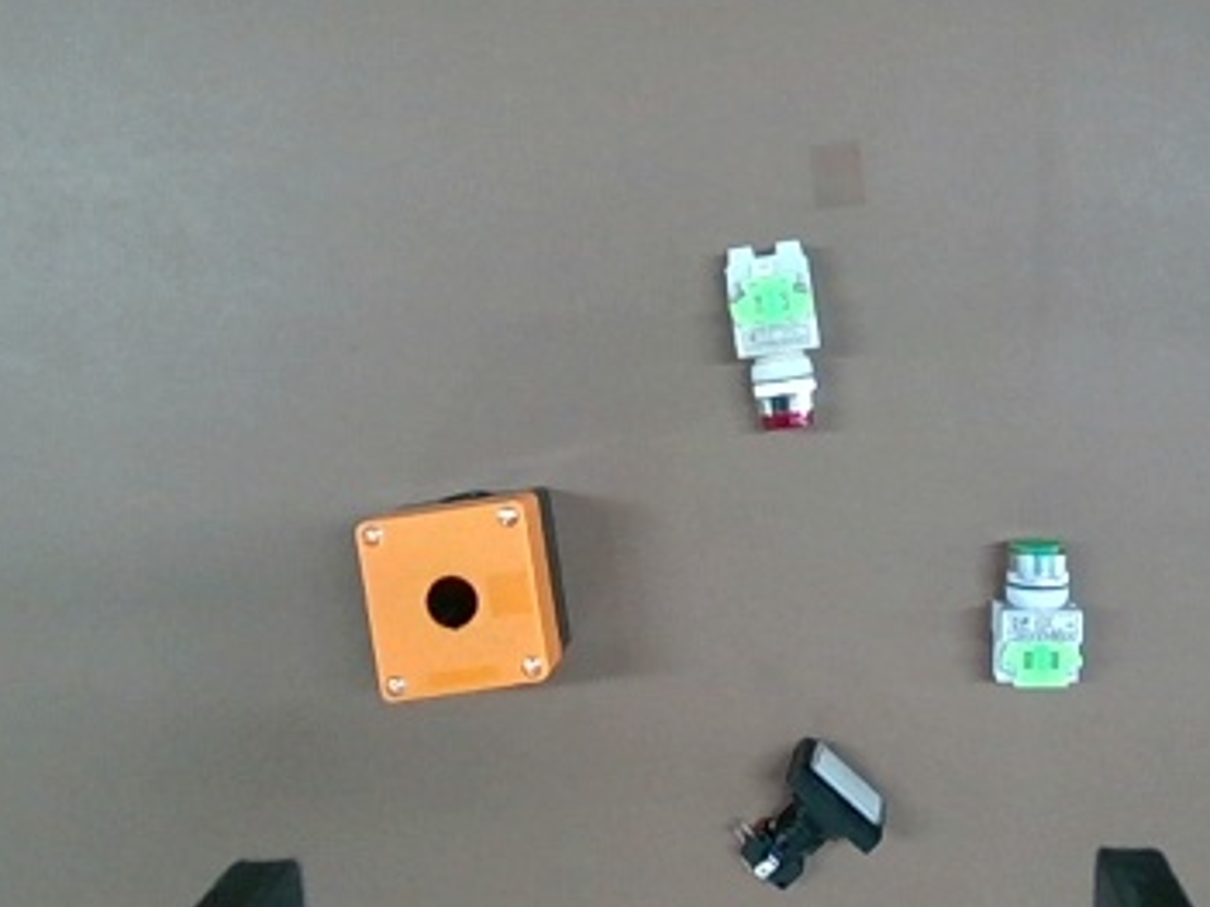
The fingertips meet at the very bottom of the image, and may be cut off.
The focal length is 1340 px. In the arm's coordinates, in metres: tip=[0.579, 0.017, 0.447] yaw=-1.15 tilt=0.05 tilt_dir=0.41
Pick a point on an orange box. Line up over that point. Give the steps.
Orange box: pixel (463, 570)
Going straight down, the gripper lands at: (773, 477)
Offset right in the image ≈ -0.128 m
Offset up in the image ≈ -0.029 m
Image right, in the arm's axes = (cos(yaw), sin(yaw)) = (cos(-1.15), sin(-1.15)) = (0.408, -0.913)
Image up, in the arm's axes = (-sin(yaw), cos(yaw)) = (0.913, 0.408)
Move = offset right × image right + offset up × image up = -0.128 × (0.408, -0.913) + (-0.029) × (0.913, 0.408) = (-0.079, 0.105) m
Goal = tip + move = (0.579, 0.017) + (-0.079, 0.105) = (0.500, 0.122) m
Length of the move = √((-0.079)² + 0.105²) = 0.131 m
Lined up already (within 0.02 m)? 0.131 ≥ 0.02, so no
